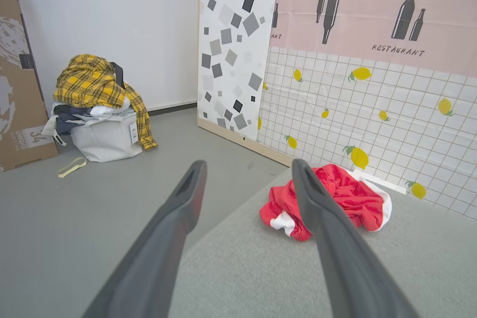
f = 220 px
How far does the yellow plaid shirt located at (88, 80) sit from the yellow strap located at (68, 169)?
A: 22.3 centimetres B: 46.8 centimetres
B
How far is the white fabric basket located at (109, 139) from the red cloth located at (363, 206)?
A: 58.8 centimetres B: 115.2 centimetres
B
